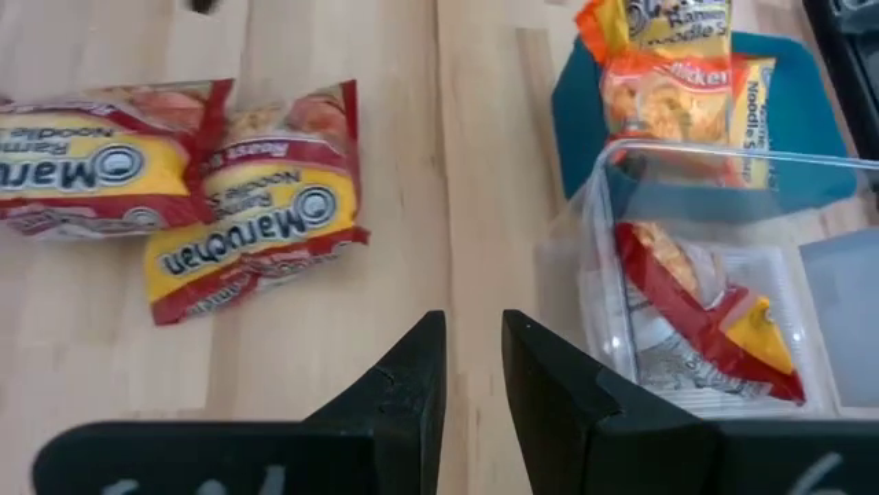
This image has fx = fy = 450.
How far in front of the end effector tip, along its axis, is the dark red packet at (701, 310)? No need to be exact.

approximately 8 centimeters

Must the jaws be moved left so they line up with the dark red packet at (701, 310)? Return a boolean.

false

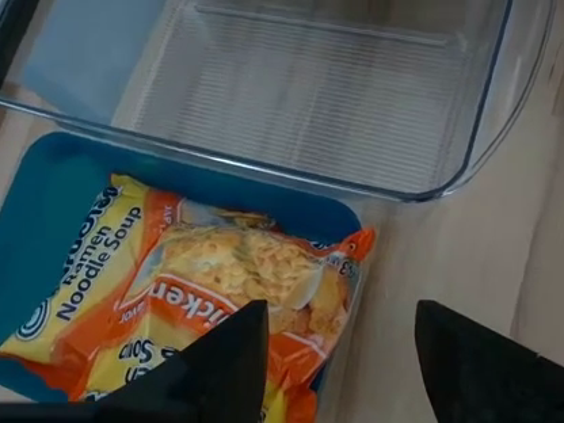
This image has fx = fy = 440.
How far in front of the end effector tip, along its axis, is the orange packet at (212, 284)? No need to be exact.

approximately 6 centimeters

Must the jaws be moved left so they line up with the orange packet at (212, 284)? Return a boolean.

true

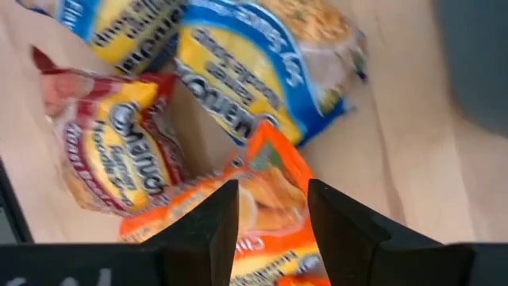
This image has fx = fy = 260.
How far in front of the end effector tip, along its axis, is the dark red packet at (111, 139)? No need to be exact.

approximately 5 centimeters

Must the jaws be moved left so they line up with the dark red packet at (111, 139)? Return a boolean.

true

